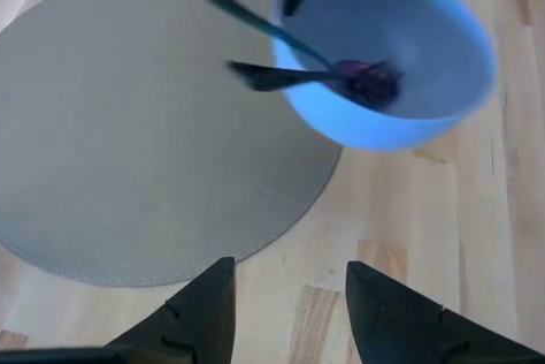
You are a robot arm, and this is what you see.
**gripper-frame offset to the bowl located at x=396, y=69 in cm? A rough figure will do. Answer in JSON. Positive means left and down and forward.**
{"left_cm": -10, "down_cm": -6, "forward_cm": 22}

